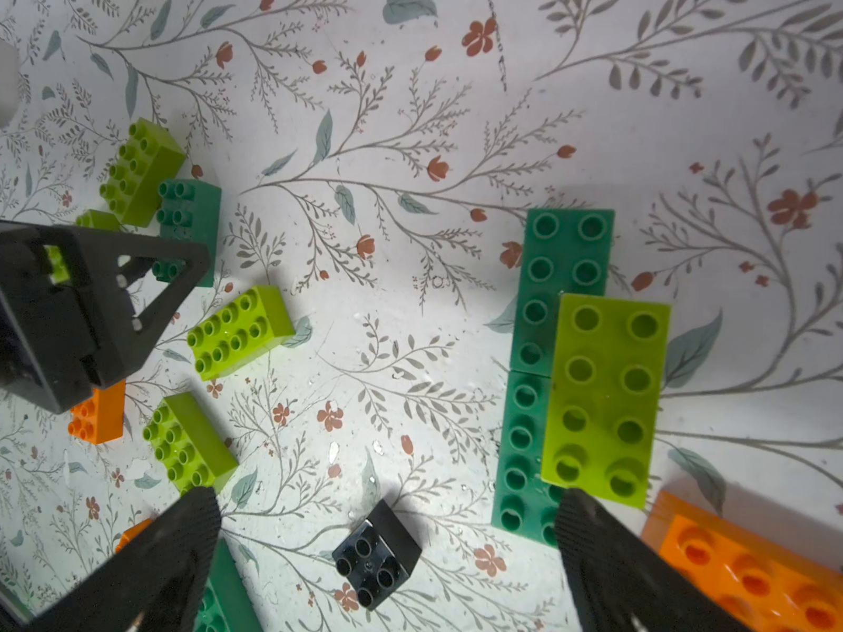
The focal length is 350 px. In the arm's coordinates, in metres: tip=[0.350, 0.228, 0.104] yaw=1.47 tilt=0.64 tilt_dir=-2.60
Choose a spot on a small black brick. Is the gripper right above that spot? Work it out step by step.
Small black brick: pixel (376, 558)
Spot straight below the gripper: (463, 425)
Error right in the picture: about -0.040 m
Error up in the picture: about -0.061 m
Picture right, in the arm's axes = (cos(yaw), sin(yaw)) = (cos(1.47), sin(1.47)) = (0.101, 0.995)
Picture up, in the arm's axes = (-sin(yaw), cos(yaw)) = (-0.995, 0.101)
Move = error right * picture right + error up * picture up = -0.040 * (0.101, 0.995) + (-0.061) * (-0.995, 0.101) = (0.057, -0.046) m
New position = tip + move = (0.350, 0.228) + (0.057, -0.046) = (0.407, 0.182) m
Distance to move = sqrt(0.057^2 + (-0.046)^2) = 0.073 m
Lined up (within 0.02 m)? 0.073 >= 0.02, so no
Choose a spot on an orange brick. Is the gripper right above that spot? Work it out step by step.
Orange brick: pixel (762, 579)
Spot straight below the gripper: (463, 425)
Error right in the picture: about 0.104 m
Error up in the picture: about -0.030 m
Picture right, in the arm's axes = (cos(yaw), sin(yaw)) = (cos(1.47), sin(1.47)) = (0.101, 0.995)
Picture up, in the arm's axes = (-sin(yaw), cos(yaw)) = (-0.995, 0.101)
Move = error right * picture right + error up * picture up = 0.104 * (0.101, 0.995) + (-0.030) * (-0.995, 0.101) = (0.040, 0.100) m
New position = tip + move = (0.350, 0.228) + (0.040, 0.100) = (0.390, 0.328) m
Distance to move = sqrt(0.040^2 + 0.100^2) = 0.108 m
Lined up (within 0.02 m)? 0.108 >= 0.02, so no
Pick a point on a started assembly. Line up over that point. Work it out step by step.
Started assembly: pixel (565, 273)
Spot straight below the gripper: (463, 425)
Error right in the picture: about 0.046 m
Error up in the picture: about 0.066 m
Picture right, in the arm's axes = (cos(yaw), sin(yaw)) = (cos(1.47), sin(1.47)) = (0.101, 0.995)
Picture up, in the arm's axes = (-sin(yaw), cos(yaw)) = (-0.995, 0.101)
Move = error right * picture right + error up * picture up = 0.046 * (0.101, 0.995) + 0.066 * (-0.995, 0.101) = (-0.061, 0.052) m
New position = tip + move = (0.350, 0.228) + (-0.061, 0.052) = (0.289, 0.280) m
Distance to move = sqrt((-0.061)^2 + 0.052^2) = 0.080 m
Lined up before the move (within 0.02 m)? 0.080 >= 0.02, so no
